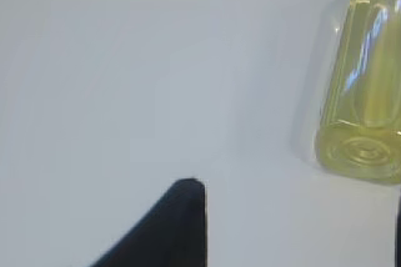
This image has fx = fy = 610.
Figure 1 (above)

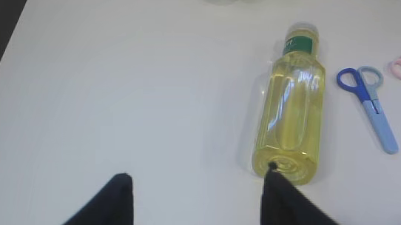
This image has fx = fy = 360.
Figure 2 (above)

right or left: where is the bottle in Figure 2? right
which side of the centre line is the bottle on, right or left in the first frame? right
